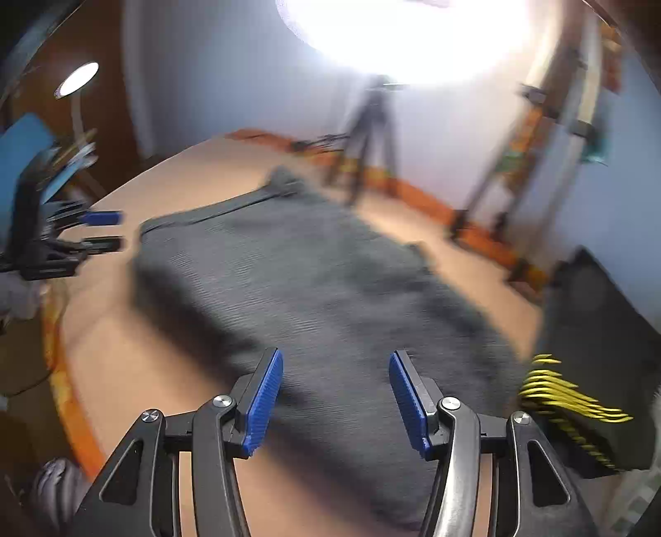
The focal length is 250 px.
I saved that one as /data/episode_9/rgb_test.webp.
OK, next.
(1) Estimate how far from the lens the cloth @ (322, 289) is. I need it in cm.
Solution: 25.3
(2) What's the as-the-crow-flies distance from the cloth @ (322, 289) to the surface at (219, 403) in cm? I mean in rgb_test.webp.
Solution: 18.5
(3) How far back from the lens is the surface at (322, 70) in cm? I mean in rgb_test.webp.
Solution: 37.4
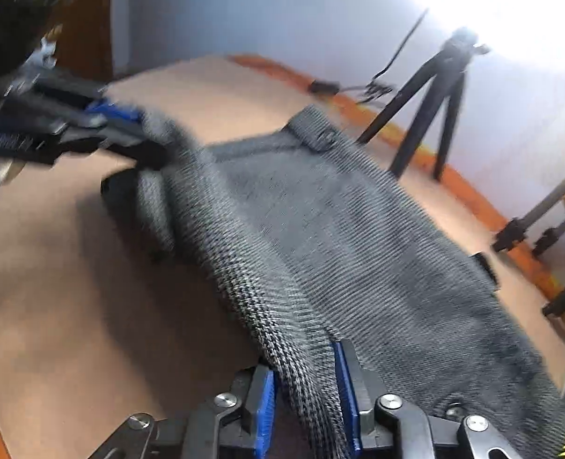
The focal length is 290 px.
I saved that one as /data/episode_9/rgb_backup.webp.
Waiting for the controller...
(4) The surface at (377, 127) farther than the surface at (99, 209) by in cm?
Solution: 9.1
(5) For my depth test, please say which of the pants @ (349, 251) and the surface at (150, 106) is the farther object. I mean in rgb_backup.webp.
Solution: surface at (150, 106)
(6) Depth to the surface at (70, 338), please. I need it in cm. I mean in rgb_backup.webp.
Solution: 16.0
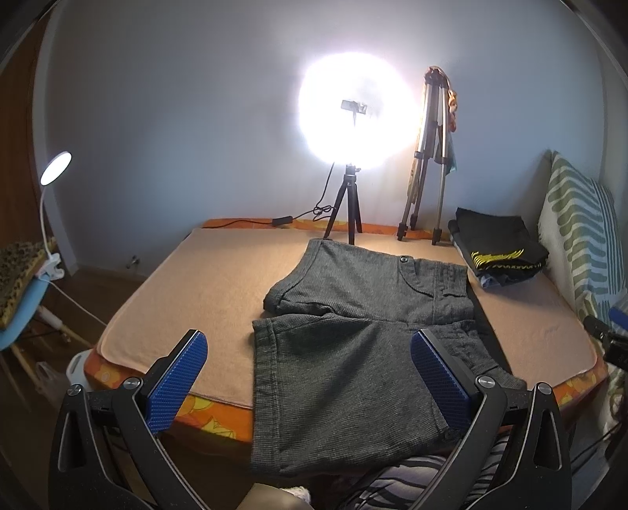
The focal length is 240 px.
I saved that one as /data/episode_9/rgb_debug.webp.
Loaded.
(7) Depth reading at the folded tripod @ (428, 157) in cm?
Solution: 55.9
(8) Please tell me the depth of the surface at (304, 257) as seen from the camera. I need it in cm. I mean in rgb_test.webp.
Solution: 27.5
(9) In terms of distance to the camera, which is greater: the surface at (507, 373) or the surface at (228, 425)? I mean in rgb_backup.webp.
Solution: surface at (507, 373)
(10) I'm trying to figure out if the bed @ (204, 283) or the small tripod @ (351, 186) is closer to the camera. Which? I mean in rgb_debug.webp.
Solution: bed
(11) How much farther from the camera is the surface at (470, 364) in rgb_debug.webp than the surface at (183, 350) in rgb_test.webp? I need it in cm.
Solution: 7.7
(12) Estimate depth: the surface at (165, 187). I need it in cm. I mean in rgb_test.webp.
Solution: 39.3
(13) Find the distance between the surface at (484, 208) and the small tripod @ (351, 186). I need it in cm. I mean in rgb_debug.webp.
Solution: 52.2
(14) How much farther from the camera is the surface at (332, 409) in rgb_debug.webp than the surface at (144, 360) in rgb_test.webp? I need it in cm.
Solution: 5.3
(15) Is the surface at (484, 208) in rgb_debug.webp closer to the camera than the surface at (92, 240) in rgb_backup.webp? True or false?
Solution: false
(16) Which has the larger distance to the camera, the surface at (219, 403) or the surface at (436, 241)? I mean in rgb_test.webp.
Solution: surface at (436, 241)
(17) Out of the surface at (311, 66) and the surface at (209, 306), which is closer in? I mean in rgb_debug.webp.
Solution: surface at (209, 306)
